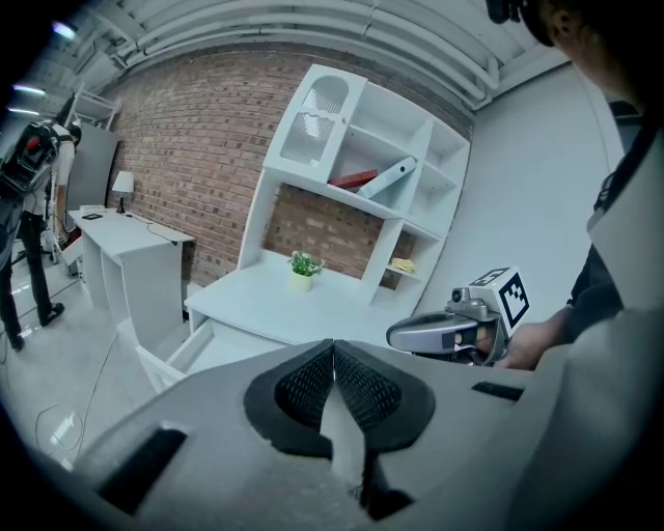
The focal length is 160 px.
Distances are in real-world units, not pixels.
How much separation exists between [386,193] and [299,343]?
35.67 inches

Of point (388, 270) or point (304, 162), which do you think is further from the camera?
point (388, 270)

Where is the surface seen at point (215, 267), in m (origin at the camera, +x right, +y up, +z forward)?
(-0.870, -0.016, 1.009)

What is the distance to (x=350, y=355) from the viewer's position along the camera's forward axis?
3.21 inches

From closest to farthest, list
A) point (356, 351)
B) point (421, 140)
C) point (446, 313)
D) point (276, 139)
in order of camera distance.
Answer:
1. point (356, 351)
2. point (446, 313)
3. point (276, 139)
4. point (421, 140)

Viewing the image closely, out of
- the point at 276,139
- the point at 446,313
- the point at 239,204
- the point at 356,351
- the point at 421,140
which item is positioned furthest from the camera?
the point at 239,204

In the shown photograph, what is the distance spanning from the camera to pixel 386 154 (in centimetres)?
71.8

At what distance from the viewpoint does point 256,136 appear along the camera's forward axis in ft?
2.653

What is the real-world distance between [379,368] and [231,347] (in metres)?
0.665

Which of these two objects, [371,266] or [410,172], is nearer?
[410,172]

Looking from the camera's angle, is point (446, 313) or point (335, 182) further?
point (335, 182)

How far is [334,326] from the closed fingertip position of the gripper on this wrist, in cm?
49.9

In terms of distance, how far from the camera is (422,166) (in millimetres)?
688

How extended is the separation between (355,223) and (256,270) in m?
0.670

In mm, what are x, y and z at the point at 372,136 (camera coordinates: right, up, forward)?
(192, 612, 610)

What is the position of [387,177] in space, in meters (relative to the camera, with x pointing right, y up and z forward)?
(0.259, 0.412, 0.662)

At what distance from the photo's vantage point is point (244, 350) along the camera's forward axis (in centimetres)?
52.3

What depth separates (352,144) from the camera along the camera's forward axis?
29.40 inches

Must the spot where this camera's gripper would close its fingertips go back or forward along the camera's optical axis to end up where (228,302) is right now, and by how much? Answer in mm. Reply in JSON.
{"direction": "forward", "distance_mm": 361}

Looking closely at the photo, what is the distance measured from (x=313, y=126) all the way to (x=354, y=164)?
0.348m

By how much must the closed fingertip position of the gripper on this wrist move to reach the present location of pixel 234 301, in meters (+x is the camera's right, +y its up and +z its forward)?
(-0.348, -0.074, 0.379)

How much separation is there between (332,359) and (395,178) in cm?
80.6

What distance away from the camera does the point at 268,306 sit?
54.2cm

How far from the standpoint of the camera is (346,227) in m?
1.011

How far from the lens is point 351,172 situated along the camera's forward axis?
0.859 m

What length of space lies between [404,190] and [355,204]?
0.904 feet

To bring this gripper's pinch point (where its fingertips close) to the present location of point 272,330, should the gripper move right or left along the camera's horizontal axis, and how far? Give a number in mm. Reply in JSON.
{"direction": "left", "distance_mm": 190}
